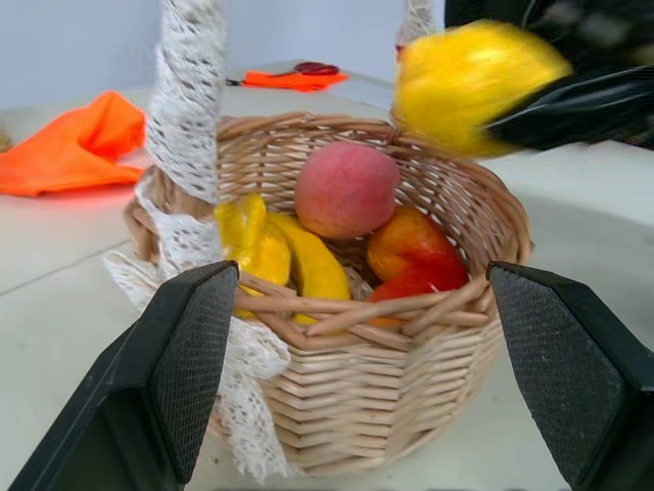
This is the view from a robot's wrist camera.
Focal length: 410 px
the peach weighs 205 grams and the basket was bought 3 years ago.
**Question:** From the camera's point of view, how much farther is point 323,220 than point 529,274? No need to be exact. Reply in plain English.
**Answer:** Approximately 0.17 m.

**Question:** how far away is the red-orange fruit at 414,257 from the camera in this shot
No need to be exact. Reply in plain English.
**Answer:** I'd say 0.25 m.

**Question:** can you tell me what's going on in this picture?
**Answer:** a wicker basket with a lace-wrapped handle sits on a pale surface with colorful fruit inside, while a black gripper holds a blurry yellow item above it and more black gripper jaws show at the bottom edges.

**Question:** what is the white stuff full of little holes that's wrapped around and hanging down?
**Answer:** it's a lace ribbon.

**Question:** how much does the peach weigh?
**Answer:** 205 grams

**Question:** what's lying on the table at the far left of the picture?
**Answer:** it's a bright orange piece of cloth.

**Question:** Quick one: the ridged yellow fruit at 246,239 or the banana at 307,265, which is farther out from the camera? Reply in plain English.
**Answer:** The banana is further.

